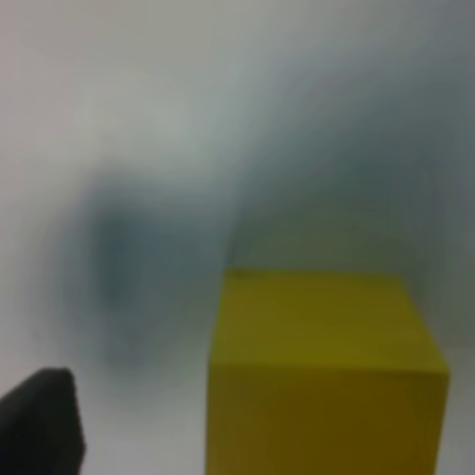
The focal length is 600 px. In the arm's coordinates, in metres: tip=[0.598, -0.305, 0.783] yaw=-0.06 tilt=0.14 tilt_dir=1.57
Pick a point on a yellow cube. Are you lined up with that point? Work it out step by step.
Yellow cube: pixel (325, 376)
Going straight down, the gripper lands at: (288, 388)
Offset right in the image ≈ 0.005 m
Offset up in the image ≈ 0.012 m
Image right, in the arm's axes = (cos(yaw), sin(yaw)) = (cos(-0.06), sin(-0.06)) = (0.998, -0.060)
Image up, in the arm's axes = (-sin(yaw), cos(yaw)) = (0.060, 0.998)
Move = offset right × image right + offset up × image up = 0.005 × (0.998, -0.060) + 0.012 × (0.060, 0.998) = (0.006, 0.012) m
Goal = tip + move = (0.598, -0.305) + (0.006, 0.012) = (0.604, -0.293) m
Distance to move = √(0.006² + 0.012²) = 0.013 m
Lined up (within 0.02 m)? 0.013 < 0.02, so yes
